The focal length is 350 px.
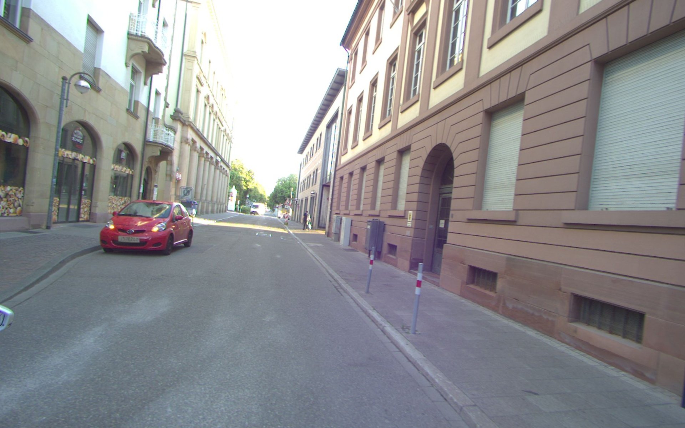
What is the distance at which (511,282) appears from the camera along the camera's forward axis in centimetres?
637

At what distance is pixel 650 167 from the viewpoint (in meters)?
4.51

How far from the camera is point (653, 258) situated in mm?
4152

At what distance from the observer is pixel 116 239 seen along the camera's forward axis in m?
8.48

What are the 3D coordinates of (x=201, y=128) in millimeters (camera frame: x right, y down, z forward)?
(-13421, -8582, 33153)

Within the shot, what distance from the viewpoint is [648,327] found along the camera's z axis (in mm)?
4069

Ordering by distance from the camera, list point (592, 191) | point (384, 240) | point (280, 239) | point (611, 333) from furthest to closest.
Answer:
point (280, 239) > point (384, 240) > point (592, 191) > point (611, 333)

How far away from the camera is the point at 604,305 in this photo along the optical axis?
4.87 metres

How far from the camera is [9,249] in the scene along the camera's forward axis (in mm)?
7340

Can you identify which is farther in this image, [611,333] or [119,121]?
[119,121]

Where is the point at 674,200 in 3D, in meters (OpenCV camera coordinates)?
(3.94, -0.27, 4.20)

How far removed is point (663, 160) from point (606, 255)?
1.29 m

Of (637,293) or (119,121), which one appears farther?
(119,121)

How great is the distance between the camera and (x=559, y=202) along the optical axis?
5538mm

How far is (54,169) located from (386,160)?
11288 mm

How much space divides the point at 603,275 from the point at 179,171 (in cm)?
2854

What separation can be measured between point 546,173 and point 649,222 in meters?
1.92

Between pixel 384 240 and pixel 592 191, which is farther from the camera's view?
pixel 384 240

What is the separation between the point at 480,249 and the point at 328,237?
1787 centimetres

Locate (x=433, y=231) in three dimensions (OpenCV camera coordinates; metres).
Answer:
(2.78, 0.24, 10.92)

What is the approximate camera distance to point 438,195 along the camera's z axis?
35.8 ft

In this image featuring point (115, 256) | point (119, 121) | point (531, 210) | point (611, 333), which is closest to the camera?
point (611, 333)

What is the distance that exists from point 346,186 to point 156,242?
44.0ft
